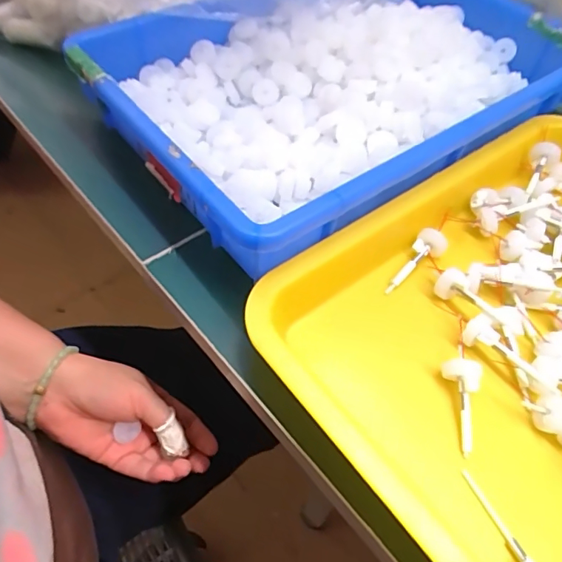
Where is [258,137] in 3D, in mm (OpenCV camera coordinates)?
(-16, -99, 332)

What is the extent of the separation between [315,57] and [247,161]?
132 mm

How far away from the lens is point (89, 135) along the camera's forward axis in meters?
0.382

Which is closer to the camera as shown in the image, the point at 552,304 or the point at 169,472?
the point at 552,304

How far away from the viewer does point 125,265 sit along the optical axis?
1117 mm

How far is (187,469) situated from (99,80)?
0.938ft

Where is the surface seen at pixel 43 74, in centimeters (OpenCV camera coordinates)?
(-21.6, -18.8, 43.6)

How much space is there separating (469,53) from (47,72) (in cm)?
37.0

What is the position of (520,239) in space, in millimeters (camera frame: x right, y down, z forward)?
(161, -28, 323)

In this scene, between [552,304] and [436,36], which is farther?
[436,36]

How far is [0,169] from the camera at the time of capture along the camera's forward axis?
126.0cm

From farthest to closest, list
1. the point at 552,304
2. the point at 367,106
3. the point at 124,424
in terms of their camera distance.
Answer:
the point at 124,424
the point at 367,106
the point at 552,304

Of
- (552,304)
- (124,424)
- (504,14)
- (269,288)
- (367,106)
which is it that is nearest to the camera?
(269,288)

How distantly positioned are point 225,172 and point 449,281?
6.37 inches

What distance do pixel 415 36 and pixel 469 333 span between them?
0.245 m

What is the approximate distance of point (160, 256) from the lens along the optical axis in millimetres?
320

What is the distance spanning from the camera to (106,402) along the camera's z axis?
35.6cm

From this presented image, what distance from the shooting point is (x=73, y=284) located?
114.9 centimetres

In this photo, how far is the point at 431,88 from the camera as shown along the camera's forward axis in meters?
0.351

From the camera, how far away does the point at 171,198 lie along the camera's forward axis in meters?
0.344

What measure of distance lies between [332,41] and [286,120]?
0.300 ft

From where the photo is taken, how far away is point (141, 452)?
381 mm

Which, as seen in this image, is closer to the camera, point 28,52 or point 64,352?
point 64,352
